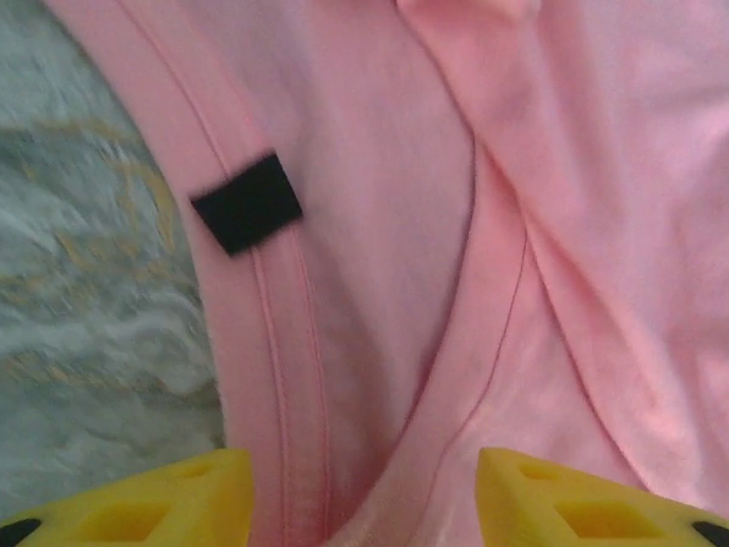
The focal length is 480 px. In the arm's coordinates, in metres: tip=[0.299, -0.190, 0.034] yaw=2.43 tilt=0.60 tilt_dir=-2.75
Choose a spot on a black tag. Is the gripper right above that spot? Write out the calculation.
Black tag: at (248, 202)
Spot straight below the gripper: (343, 456)
Gap right in the image ≈ -0.022 m
Gap up in the image ≈ 0.056 m
Image right, in the arm's axes = (cos(yaw), sin(yaw)) = (cos(2.43), sin(2.43)) = (-0.757, 0.653)
Image up, in the arm's axes = (-sin(yaw), cos(yaw)) = (-0.653, -0.757)
Move = gap right · image right + gap up · image up = -0.022 · (-0.757, 0.653) + 0.056 · (-0.653, -0.757) = (-0.020, -0.057) m
Target = tip + move = (0.299, -0.190) + (-0.020, -0.057) = (0.279, -0.247) m
Length of the move = √((-0.020)² + (-0.057)²) = 0.060 m
Lined up (within 0.02 m)? 0.060 ≥ 0.02, so no
